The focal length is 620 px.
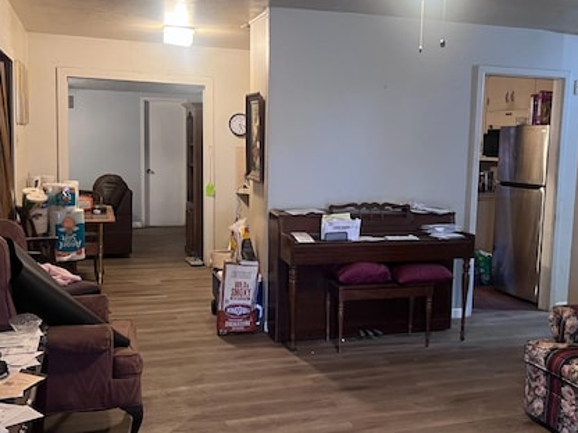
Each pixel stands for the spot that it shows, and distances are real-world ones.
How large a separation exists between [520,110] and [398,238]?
9.51 feet

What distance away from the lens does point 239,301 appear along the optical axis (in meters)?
4.56

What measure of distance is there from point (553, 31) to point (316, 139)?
218 centimetres

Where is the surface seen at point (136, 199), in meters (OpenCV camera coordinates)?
(-2.46, -0.28, 10.21)

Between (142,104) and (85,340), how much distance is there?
765 centimetres

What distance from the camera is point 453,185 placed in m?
4.90

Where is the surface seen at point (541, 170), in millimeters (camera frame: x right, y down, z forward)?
(2205, -407, 5278)

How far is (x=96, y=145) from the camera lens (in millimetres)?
9819

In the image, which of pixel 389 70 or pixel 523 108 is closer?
pixel 389 70

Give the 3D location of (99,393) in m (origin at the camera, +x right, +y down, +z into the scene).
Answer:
(-0.82, 0.77, 2.76)

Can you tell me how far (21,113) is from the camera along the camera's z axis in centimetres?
493

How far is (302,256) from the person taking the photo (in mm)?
4098

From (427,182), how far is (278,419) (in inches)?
94.2

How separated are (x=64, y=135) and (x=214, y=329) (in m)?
2.70

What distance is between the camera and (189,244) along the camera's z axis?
769 cm

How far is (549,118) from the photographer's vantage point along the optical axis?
5.32m

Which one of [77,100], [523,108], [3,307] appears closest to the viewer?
[3,307]

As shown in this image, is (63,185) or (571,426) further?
(63,185)

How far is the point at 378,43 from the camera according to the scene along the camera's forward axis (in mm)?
4595

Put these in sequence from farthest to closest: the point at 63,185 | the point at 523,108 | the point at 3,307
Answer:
the point at 523,108, the point at 63,185, the point at 3,307

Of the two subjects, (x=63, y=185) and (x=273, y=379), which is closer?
(x=273, y=379)

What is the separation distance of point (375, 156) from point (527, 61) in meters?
1.50

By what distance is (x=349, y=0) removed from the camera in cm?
407
